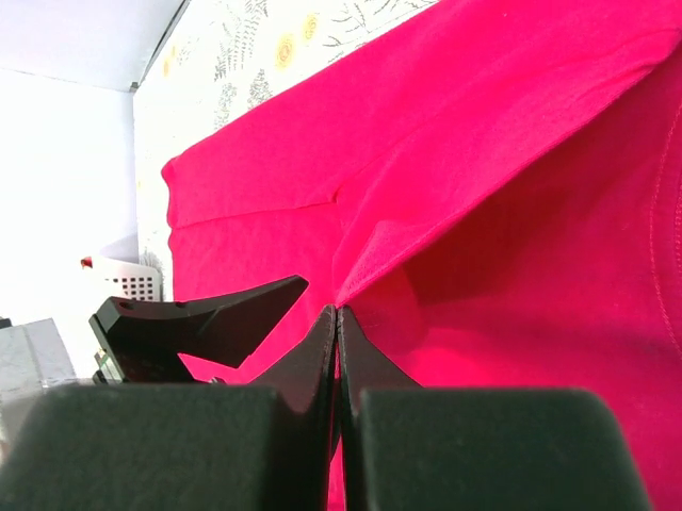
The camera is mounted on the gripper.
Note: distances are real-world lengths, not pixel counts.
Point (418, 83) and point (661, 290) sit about 6.5 inches from each other.
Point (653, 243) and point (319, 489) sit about 6.3 inches from each other.
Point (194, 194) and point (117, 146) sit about 17.9 inches from each other.
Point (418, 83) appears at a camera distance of 9.8 inches.
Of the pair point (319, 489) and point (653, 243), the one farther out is point (653, 243).
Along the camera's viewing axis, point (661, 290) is 6.2 inches out.
